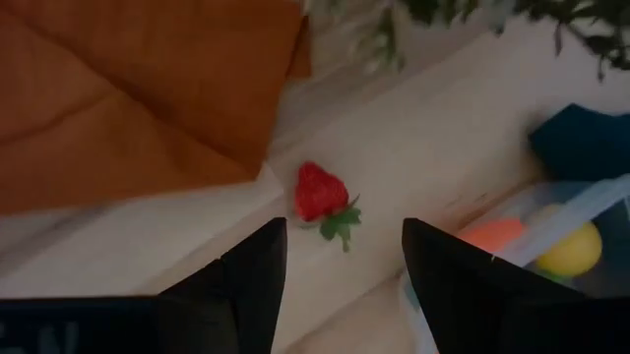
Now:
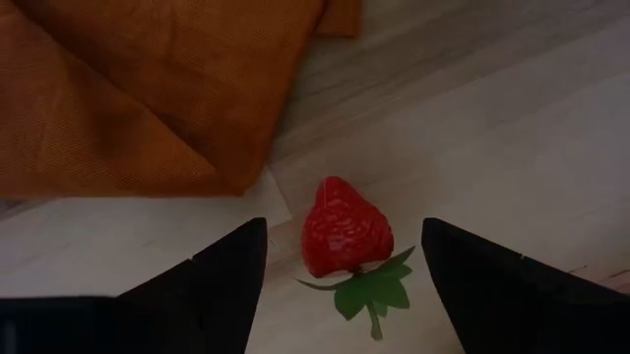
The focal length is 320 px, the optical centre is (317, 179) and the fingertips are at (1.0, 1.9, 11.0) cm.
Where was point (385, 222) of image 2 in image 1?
[342, 185]
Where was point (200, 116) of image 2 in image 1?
[222, 137]
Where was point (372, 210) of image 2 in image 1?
[334, 179]
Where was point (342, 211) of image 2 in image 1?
[316, 181]
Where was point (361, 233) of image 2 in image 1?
[330, 193]
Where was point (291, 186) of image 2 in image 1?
[282, 172]
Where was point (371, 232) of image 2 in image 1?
[335, 191]
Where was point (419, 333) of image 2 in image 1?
[372, 246]
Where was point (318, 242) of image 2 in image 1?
[306, 201]
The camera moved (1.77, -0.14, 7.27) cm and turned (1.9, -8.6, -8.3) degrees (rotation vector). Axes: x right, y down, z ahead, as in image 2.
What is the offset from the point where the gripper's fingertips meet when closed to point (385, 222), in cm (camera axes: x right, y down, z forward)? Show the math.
Same point in image 1: (342, 185)
Lens distortion: small
With the camera's turn undone = (342, 185) rotated by (-1.9, 8.6, 8.3) degrees = (389, 203)
Parallax in y = 203 − 222 = -19 px
Pixels from centre = 203 − 179 = 24 px
Depth = (focal length × move down − pixels from centre × move ahead) ÷ parallax = (320 × (-0.14) − 24 × 7.27) ÷ (-19) = (-44.8 − 174.48) ÷ (-19) = -219.28 ÷ (-19) = 11.5 cm
Right of the camera = (x − centre x) × depth ÷ focal length = (385 − 317) × 11.5 ÷ 320 = 2.4 cm
Down from the camera = (y − centre y) × depth ÷ focal length = (222 − 179) × 11.5 ÷ 320 = 1.5 cm
From the fingertips = (right, down, depth) − fingertips = (2.4, 1.5, 11.5) − (1.0, 1.9, 11.0) = (1.4, -0.4, 0.5) cm
Between the fingers? maybe
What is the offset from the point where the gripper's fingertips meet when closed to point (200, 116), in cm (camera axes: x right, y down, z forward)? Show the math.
Same point in image 1: (222, 137)
Lens distortion: small
With the camera's turn undone = (222, 137) rotated by (-1.9, 8.6, 8.3) degrees = (279, 139)
Parallax in x = 279 − 200 = 79 px
Pixels from centre = 279 − 317 = -38 px
Depth = (focal length × move right − pixels from centre × move ahead) ÷ parallax = (320 × 1.77 − (-38) × 7.27) ÷ 79 = (566.4 − (-276.26)) ÷ 79 = 842.66 ÷ 79 = 10.7 cm
Right of the camera = (x − centre x) × depth ÷ focal length = (200 − 317) × 10.7 ÷ 320 = -3.9 cm
Down from the camera = (y − centre y) × depth ÷ focal length = (116 − 179) × 10.7 ÷ 320 = -2.1 cm
From the fingertips = (right, down, depth) − fingertips = (-3.9, -2.1, 10.7) − (1.0, 1.9, 11.0) = (-4.9, -4.0, -0.3) cm
Between the fingers? no
